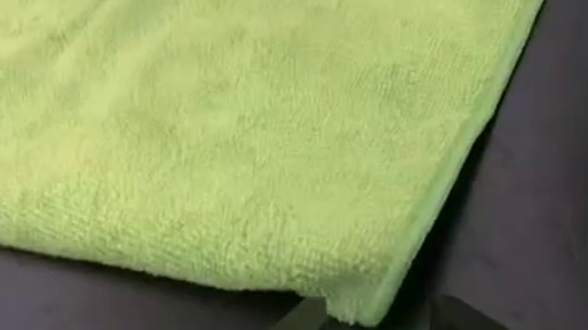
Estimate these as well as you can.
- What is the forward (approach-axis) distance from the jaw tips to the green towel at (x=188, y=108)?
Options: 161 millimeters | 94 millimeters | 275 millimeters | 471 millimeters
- 94 millimeters
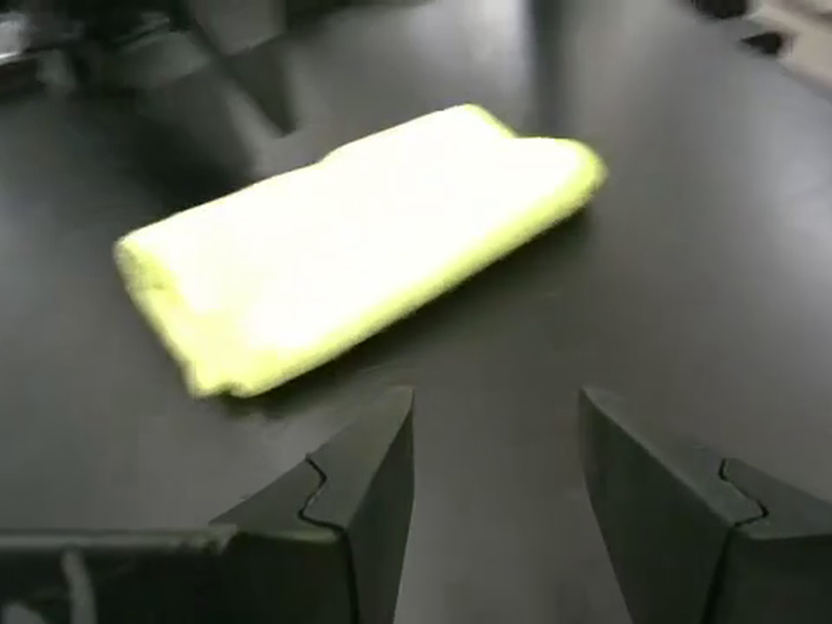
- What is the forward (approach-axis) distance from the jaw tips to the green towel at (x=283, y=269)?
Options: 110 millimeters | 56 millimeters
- 110 millimeters
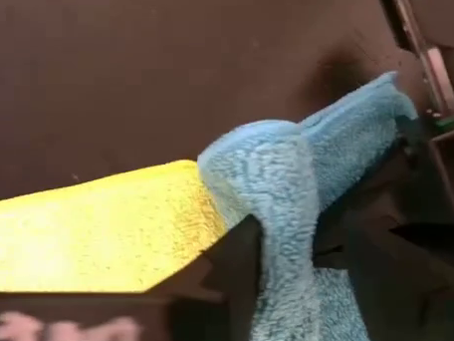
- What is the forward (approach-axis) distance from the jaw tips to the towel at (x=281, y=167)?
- 9 millimeters
